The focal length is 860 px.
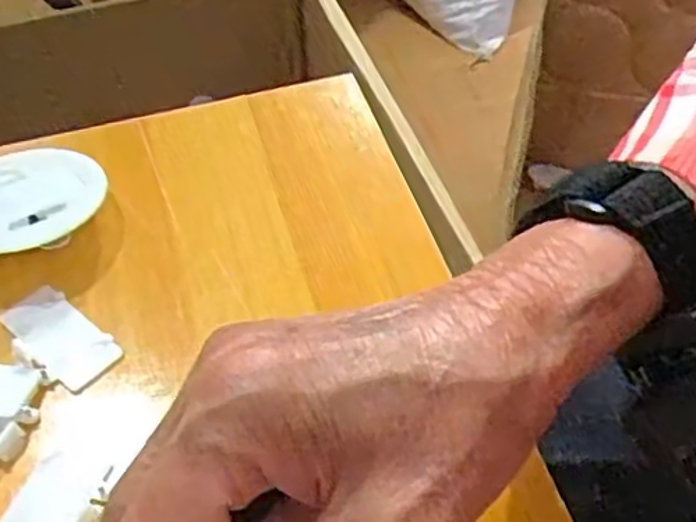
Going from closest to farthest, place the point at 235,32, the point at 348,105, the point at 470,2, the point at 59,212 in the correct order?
the point at 59,212 < the point at 348,105 < the point at 235,32 < the point at 470,2

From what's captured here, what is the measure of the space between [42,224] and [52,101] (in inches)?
21.86

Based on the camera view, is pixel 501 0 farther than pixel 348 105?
Yes

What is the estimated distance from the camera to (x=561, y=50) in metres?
0.869

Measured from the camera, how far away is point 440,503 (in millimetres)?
181

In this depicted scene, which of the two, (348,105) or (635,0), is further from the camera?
(635,0)

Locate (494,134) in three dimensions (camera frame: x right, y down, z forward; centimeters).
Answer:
(19.2, -16.6, 113.2)

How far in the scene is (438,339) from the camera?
0.636 feet

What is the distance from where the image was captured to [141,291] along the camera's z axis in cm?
32.6

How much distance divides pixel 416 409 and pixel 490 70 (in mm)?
1066

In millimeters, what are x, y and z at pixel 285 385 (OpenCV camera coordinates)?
(-13, 26, 179)

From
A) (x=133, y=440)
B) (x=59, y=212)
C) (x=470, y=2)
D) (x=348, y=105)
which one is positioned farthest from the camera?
(x=470, y=2)

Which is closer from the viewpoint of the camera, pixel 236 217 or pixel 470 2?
pixel 236 217

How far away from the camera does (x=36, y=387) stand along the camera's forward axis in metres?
0.297

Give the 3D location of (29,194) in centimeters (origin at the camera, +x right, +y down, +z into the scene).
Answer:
(-12.6, -2.6, 33.4)

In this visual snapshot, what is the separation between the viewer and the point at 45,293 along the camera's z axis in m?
0.322

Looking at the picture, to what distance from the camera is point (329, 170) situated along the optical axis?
36.9 centimetres

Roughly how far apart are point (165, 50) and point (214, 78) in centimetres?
6.5

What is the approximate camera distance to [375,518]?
179 mm

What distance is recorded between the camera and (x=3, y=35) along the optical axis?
760mm

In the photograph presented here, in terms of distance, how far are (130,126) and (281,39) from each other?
19.04 inches

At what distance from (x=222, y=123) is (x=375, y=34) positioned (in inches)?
32.13

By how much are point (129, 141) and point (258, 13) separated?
0.467 meters
